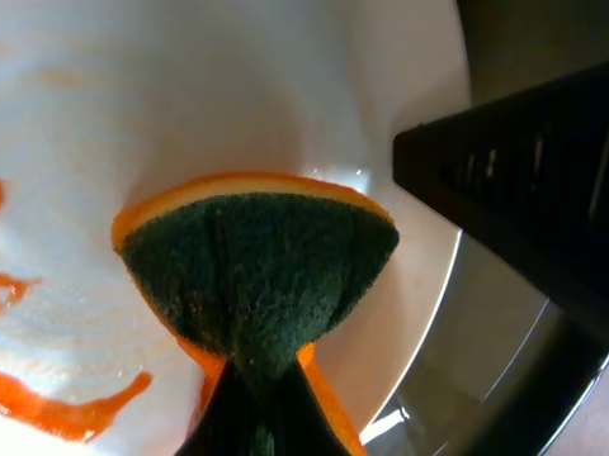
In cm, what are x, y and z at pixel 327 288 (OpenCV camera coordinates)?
(0.4, 1.1, 7.8)

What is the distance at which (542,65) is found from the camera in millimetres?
149

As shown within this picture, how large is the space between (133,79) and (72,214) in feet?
0.103

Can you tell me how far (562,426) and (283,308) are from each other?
0.194m

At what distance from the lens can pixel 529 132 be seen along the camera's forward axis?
3.78 inches

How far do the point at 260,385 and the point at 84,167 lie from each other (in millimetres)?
57

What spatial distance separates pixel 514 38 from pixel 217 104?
0.343 ft

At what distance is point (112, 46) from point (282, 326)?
0.064m

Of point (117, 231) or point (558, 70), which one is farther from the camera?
point (558, 70)

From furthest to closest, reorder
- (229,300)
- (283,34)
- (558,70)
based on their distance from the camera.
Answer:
1. (558,70)
2. (283,34)
3. (229,300)

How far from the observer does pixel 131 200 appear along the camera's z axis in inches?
3.51

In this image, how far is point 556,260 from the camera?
0.325 feet

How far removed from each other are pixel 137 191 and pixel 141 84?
0.023m

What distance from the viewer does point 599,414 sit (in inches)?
10.96

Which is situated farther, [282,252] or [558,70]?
[558,70]

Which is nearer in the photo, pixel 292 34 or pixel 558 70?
pixel 292 34

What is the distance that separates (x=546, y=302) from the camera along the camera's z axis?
0.198 metres

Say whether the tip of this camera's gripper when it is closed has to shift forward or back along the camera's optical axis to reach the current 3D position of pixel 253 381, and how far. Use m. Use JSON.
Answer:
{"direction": "back", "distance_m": 0.019}

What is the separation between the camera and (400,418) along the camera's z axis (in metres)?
0.172

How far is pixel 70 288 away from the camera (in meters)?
0.087

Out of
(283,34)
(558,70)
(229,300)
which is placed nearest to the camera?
(229,300)

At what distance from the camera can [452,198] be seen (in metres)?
0.115

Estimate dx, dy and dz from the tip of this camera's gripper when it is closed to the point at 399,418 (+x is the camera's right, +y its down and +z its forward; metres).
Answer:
(0.048, 0.044, 0.077)

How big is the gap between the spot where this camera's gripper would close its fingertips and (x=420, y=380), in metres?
0.099

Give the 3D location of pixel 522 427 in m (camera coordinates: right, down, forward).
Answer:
(0.103, 0.095, 0.204)

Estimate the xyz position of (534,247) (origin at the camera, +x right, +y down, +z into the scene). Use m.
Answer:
(0.054, 0.005, 0.102)

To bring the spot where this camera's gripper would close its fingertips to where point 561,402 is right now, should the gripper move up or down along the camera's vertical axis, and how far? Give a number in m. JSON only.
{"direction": "down", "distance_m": 0.048}
